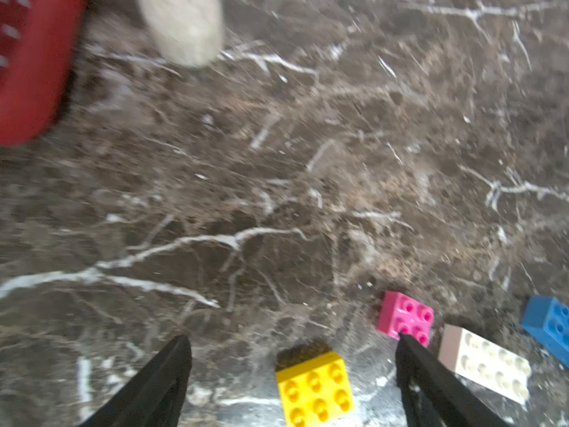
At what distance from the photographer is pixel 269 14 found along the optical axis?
0.249 m

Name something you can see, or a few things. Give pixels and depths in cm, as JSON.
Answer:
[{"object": "yellow brick", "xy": [315, 388], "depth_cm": 16.1}]

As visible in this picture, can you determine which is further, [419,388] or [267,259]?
[267,259]

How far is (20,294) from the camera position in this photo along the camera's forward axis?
6.55 inches

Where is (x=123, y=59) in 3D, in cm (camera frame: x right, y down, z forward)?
(-14.1, -12.6, 21.4)

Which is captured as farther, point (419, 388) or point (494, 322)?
point (494, 322)

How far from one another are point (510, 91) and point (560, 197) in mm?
128

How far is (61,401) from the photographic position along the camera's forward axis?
0.157 m

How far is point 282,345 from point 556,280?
0.283 m

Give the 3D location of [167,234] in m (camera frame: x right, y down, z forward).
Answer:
(-0.090, 0.015, 0.188)

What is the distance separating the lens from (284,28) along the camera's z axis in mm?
248

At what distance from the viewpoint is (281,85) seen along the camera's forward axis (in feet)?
0.764

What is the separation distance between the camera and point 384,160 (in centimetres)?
23.2

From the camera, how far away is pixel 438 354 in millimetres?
200

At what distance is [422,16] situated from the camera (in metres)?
0.284

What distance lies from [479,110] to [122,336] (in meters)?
0.398

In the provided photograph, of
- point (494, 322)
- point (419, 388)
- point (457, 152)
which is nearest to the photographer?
point (419, 388)

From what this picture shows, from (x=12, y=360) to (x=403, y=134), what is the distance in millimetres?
350
